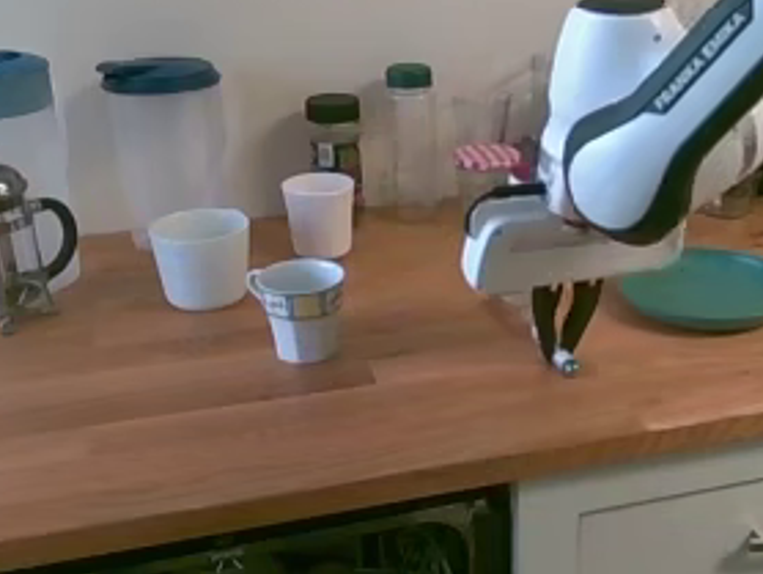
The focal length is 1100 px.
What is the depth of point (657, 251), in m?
0.968
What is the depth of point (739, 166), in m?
0.788
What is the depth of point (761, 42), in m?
0.651
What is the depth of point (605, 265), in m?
0.957
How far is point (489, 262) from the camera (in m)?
0.912
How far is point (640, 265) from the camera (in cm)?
97.1
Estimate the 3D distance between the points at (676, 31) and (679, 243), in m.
0.220
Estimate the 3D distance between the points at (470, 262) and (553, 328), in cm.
12.0
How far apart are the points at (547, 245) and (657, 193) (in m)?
0.212
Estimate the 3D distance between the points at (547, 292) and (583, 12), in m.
0.258
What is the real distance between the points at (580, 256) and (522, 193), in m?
0.085
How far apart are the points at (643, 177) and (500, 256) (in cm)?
21.6
